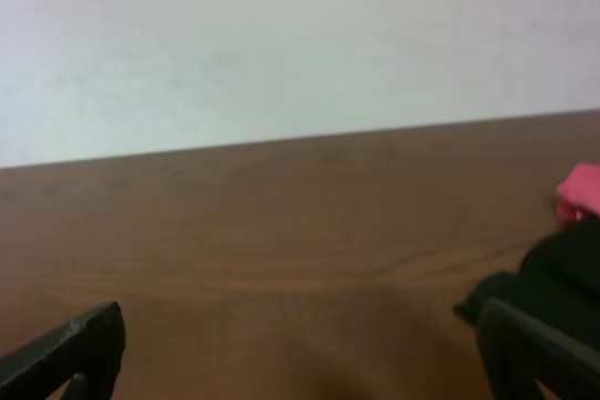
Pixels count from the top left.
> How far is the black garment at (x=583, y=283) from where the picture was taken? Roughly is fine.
Approximately 11 in
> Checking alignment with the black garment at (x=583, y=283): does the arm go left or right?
Right
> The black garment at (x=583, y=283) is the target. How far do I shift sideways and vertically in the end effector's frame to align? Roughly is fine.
Right by 9 in, then down by 4 in
